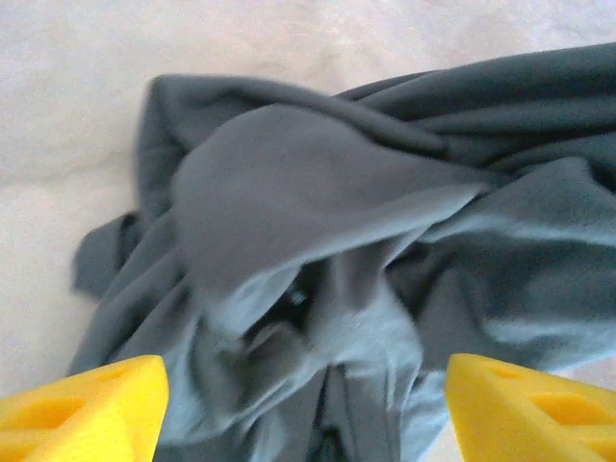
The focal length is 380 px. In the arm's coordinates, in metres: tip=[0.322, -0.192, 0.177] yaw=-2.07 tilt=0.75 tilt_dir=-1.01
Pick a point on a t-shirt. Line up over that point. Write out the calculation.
T-shirt: pixel (319, 221)
Where the gripper would land: (199, 332)
Error right in the image ≈ 0.026 m
Error up in the image ≈ 0.049 m
Image right, in the arm's axes = (cos(yaw), sin(yaw)) = (cos(-2.07), sin(-2.07)) = (-0.479, -0.878)
Image up, in the arm's axes = (-sin(yaw), cos(yaw)) = (0.878, -0.479)
Move = error right * image right + error up * image up = 0.026 * (-0.479, -0.878) + 0.049 * (0.878, -0.479) = (0.031, -0.046) m
New position = tip + move = (0.322, -0.192) + (0.031, -0.046) = (0.353, -0.238) m
Length of the move = sqrt(0.031^2 + (-0.046)^2) = 0.055 m
Lined up before the move (within 0.02 m)? 0.055 >= 0.02, so no
